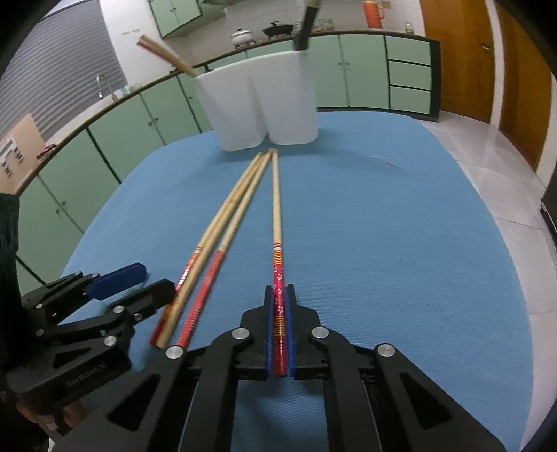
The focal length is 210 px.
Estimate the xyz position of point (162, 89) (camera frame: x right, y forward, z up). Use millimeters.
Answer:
(-933, 1227, 1192)

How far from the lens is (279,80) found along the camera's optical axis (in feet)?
0.623

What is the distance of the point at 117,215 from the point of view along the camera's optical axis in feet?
0.882

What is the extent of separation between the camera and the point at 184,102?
1.483 metres

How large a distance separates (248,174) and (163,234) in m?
0.112

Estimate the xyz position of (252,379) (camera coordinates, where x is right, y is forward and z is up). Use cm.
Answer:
(-0.9, 6.3, -5.0)

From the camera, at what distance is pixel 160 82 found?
3.878 feet

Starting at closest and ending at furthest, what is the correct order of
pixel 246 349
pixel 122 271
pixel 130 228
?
pixel 246 349
pixel 122 271
pixel 130 228

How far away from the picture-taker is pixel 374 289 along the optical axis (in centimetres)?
11.7

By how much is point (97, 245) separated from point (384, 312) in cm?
35.0

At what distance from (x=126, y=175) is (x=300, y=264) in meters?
1.566

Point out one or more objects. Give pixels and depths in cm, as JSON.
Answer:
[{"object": "white two-compartment holder", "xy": [257, 104], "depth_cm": 23.0}]

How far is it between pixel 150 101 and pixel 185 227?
1657 mm

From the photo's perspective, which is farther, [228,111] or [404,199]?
[228,111]

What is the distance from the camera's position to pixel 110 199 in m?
0.329

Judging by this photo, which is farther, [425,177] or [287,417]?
[425,177]

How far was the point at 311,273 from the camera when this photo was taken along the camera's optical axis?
13.5 centimetres

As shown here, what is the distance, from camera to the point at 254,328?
0.082 metres
